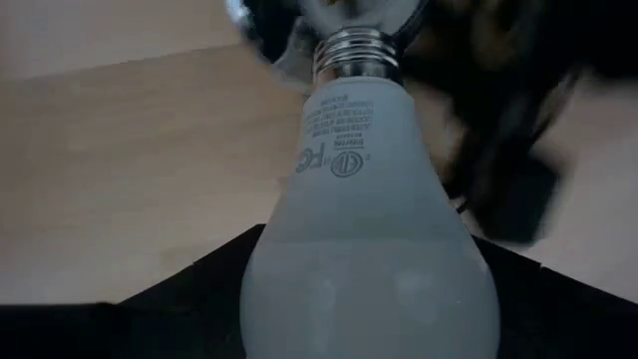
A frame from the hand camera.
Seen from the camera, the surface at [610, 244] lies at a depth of 30.6 centimeters.
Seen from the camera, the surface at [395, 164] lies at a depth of 7.5 centimeters.
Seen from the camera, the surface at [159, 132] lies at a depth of 19.0 centimeters.
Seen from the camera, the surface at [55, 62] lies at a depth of 16.4 centimeters.
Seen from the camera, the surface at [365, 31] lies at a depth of 10.6 centimeters.
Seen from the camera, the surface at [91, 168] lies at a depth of 19.3 centimeters.
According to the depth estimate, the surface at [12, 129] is 17.5 centimeters from the camera.
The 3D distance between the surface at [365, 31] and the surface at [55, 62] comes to 16.1 centimeters.
